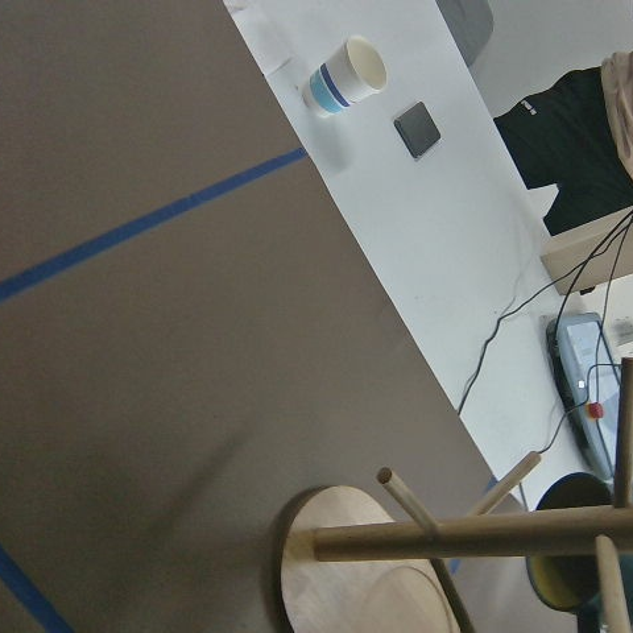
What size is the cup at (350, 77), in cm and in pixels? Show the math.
Physical span ≈ 10.7 cm
Edges: (315, 112), (377, 52)
Span in pixels = √((377 − 315)² + (112 − 52)²) = 86 px
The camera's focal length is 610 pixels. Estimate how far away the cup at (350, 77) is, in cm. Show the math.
Distance from the camera = focal length × physical span / span in pixels = 610 × 10.7 / 86 = 75.9 cm
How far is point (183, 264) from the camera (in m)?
0.45
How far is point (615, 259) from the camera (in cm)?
111.7
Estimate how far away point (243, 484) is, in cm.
43.9
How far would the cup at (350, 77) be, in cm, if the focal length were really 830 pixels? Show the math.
Distance from the camera = focal length × physical span / span in pixels = 830 × 10.7 / 86 = 103.3 cm
